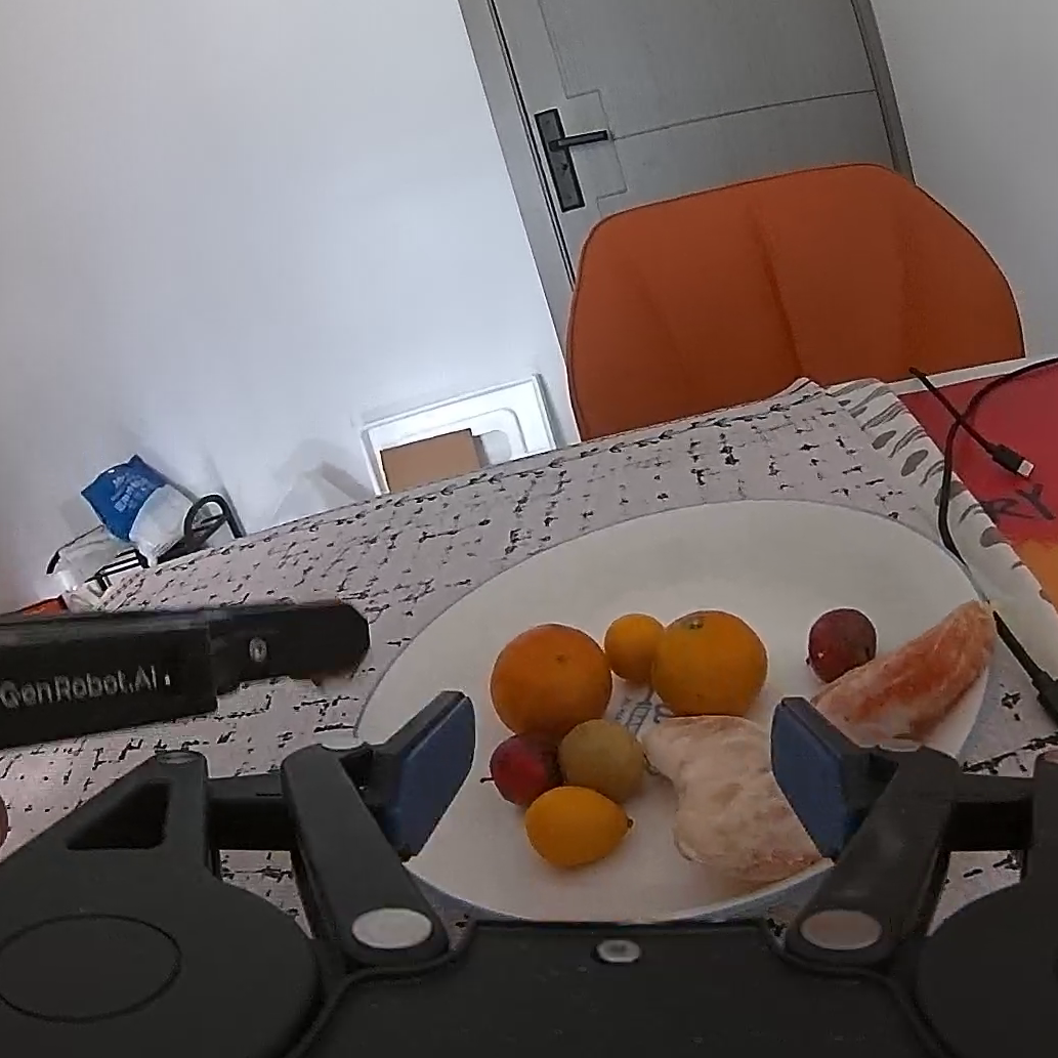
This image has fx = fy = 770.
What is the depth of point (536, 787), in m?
0.223
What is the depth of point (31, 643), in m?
0.103
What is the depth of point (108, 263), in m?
1.642
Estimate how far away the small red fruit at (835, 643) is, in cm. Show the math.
True size ~ 2.4 cm
Opposite edges: (807, 659), (871, 623)
Size in the image = sqrt((871 - 807)**2 + (659 - 623)**2) = 73 px
Depth = focal length * true size / size in the image = 770 * 2.4 / 73 = 25.3 cm
